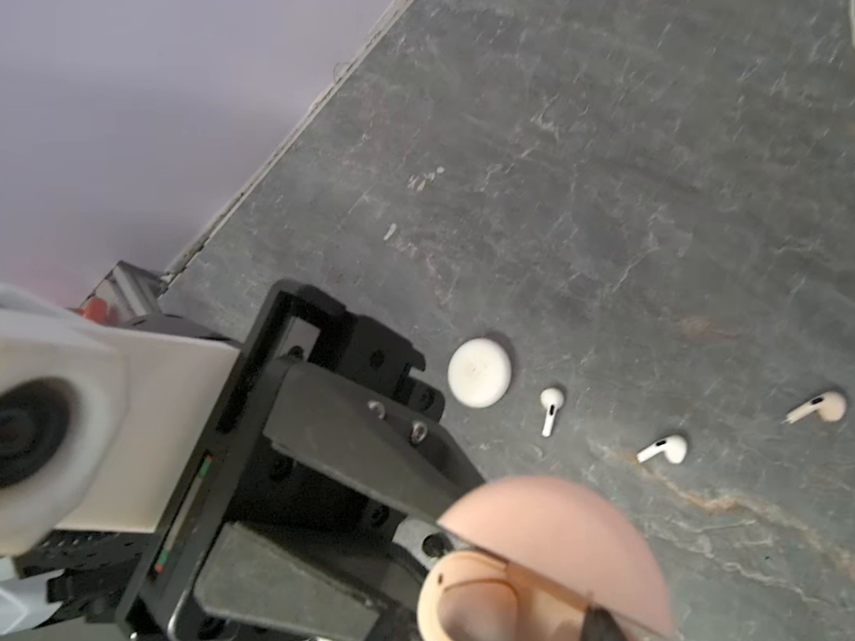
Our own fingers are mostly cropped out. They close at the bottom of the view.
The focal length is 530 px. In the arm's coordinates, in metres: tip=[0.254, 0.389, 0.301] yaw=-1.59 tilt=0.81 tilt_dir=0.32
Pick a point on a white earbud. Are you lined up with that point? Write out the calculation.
White earbud: at (661, 449)
Where the gripper would land, going straight down: (499, 630)
Offset right in the picture ≈ 0.027 m
Offset up in the picture ≈ 0.055 m
Picture right, in the arm's axes = (cos(yaw), sin(yaw)) = (cos(-1.59), sin(-1.59)) = (-0.019, -1.000)
Picture up, in the arm's axes = (-sin(yaw), cos(yaw)) = (1.000, -0.019)
Move = offset right · picture right + offset up · picture up = 0.027 · (-0.019, -1.000) + 0.055 · (1.000, -0.019) = (0.054, -0.028) m
Target = tip + move = (0.254, 0.389) + (0.054, -0.028) = (0.308, 0.361) m
Length of the move = √(0.054² + (-0.028)²) = 0.061 m
Lined up (within 0.02 m)? 0.061 ≥ 0.02, so no
